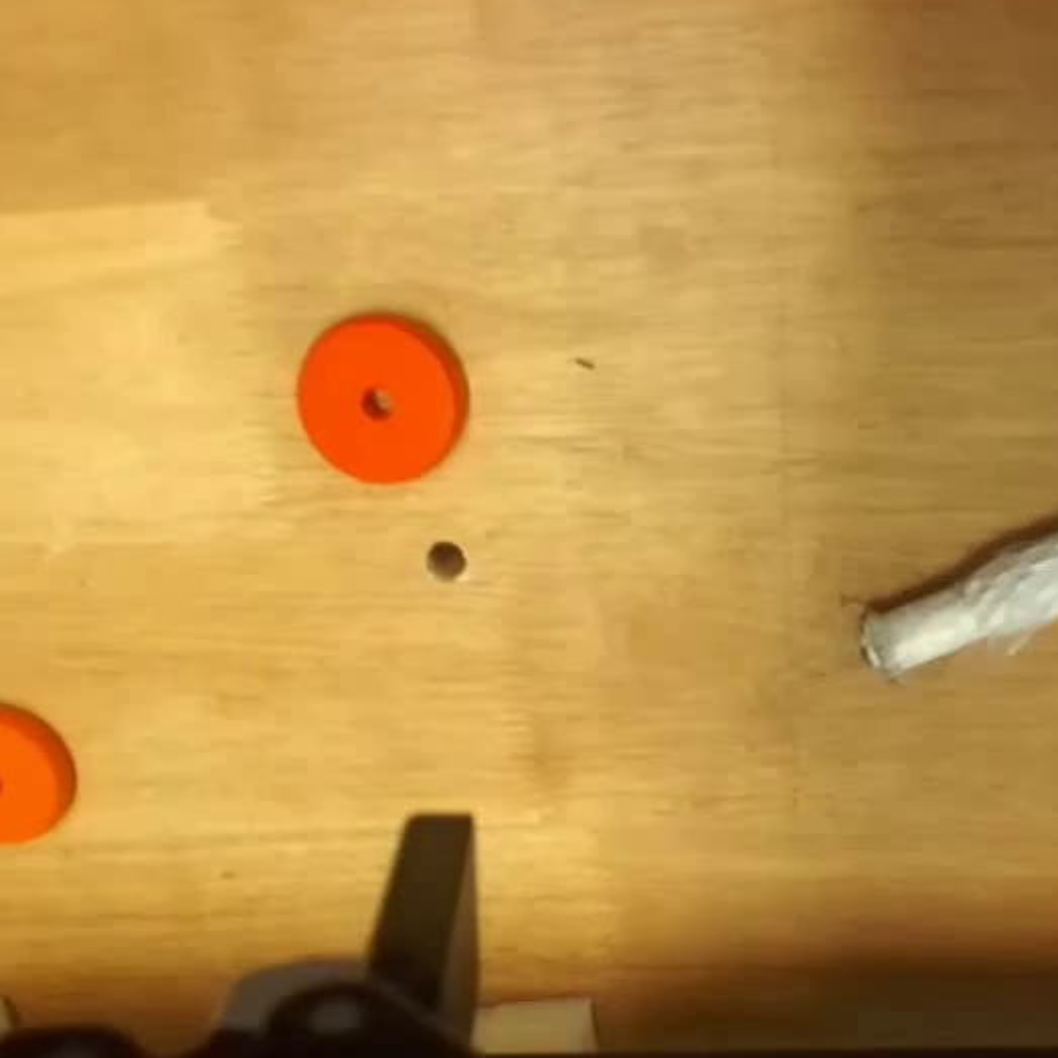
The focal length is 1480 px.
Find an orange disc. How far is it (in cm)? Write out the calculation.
Pixel: (379, 393)
Endpoints: (298, 399), (466, 399)
Apparent size = 466 - 298 = 168 px
Physical size ≈ 3.8 cm
Distance from the camera = focal length * physical size / apparent size = 1480 * 3.8 / 168 = 33.5 cm
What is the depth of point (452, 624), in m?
0.357
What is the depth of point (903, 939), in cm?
37.4
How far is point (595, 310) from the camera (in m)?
0.323
